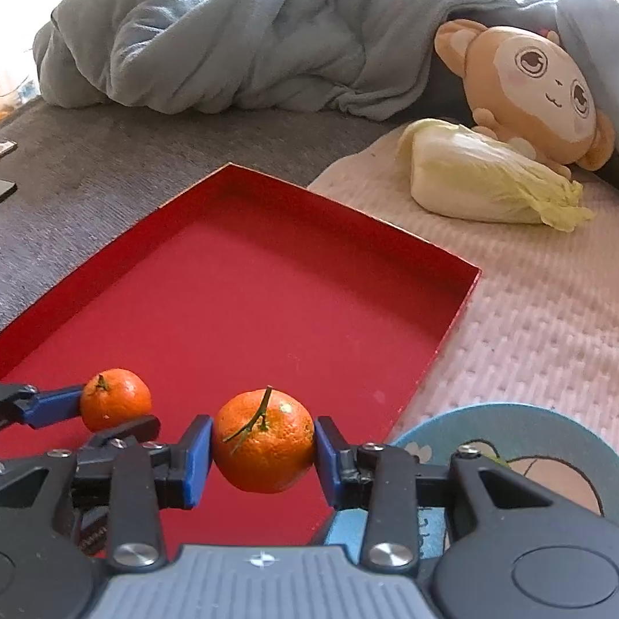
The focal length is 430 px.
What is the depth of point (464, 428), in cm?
21.7
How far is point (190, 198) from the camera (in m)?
0.357
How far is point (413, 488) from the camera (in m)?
0.078
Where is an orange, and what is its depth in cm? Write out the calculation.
Location: (259, 452)
Opposite edges: (263, 389), (263, 493)
Apparent size = 493 - 389 = 104 px
Physical size ≈ 3.3 cm
Depth = focal length × physical size / apparent size = 430 × 3.3 / 104 = 13.6 cm
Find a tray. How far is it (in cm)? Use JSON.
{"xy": [250, 280], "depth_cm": 32.4}
